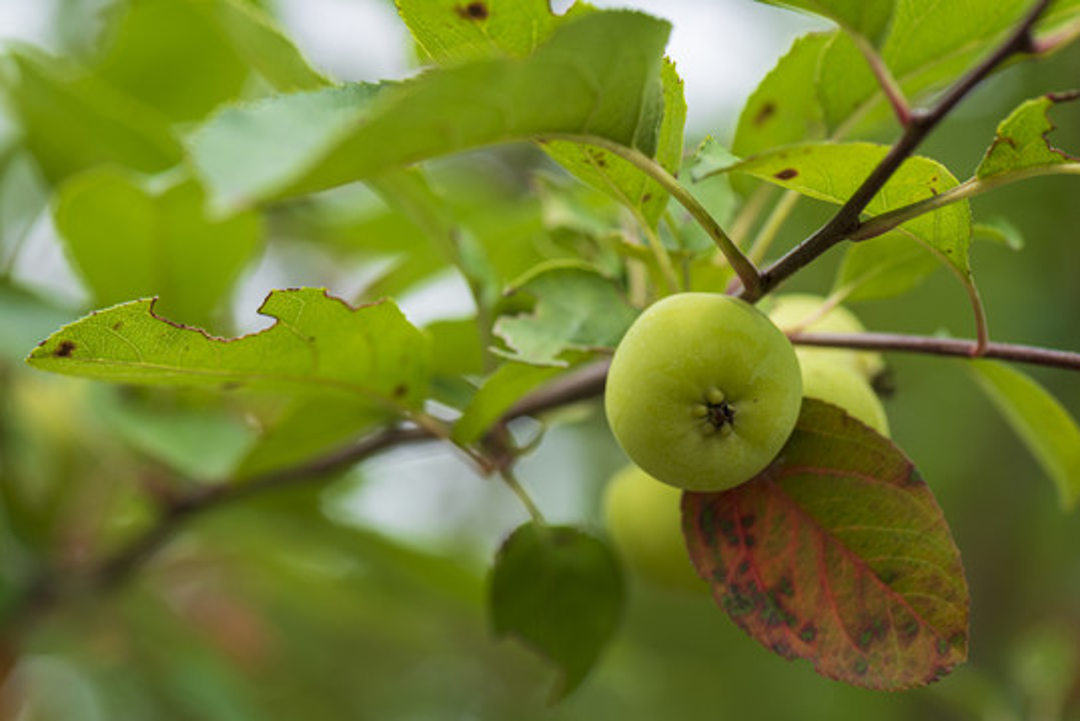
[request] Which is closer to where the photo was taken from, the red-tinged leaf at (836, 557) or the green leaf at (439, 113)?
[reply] The green leaf, it seems.
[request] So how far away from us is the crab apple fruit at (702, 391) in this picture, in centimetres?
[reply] Roughly 24.9 cm.
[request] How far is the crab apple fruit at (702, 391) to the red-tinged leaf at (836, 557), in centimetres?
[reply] approx 4.3 cm
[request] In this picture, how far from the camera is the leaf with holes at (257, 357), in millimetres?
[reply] Maybe 282 mm.
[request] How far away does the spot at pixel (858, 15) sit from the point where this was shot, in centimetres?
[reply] It's about 23.7 cm away.
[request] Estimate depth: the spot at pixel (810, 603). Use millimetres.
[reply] Looks like 267 mm.
